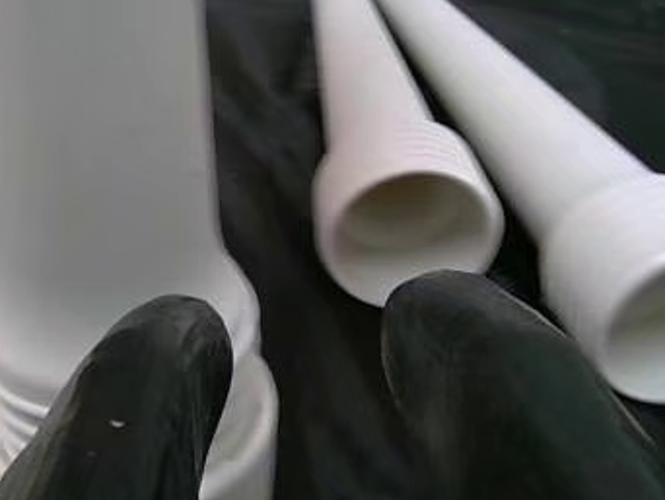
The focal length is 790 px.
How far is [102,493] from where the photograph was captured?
0.06 metres

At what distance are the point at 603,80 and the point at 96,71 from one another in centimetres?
38.0

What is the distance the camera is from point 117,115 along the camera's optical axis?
0.360 ft

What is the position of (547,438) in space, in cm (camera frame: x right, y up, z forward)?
(1.7, -1.5, 6.4)

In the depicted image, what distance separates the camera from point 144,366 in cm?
7.3

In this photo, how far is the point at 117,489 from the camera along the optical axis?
0.194ft

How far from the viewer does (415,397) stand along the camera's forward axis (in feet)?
0.30

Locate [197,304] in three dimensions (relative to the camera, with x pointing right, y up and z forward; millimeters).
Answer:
(-16, -6, 92)

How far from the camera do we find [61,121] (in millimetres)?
108

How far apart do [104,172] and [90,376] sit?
4.8cm

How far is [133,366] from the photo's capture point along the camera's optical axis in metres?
0.07

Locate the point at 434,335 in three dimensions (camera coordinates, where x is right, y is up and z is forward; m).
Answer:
(0.011, -0.009, 0.086)

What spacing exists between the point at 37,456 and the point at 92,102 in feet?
0.19

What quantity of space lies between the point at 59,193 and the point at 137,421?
5.8 centimetres

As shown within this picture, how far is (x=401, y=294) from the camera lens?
103 mm

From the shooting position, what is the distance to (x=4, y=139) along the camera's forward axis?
10.9 cm
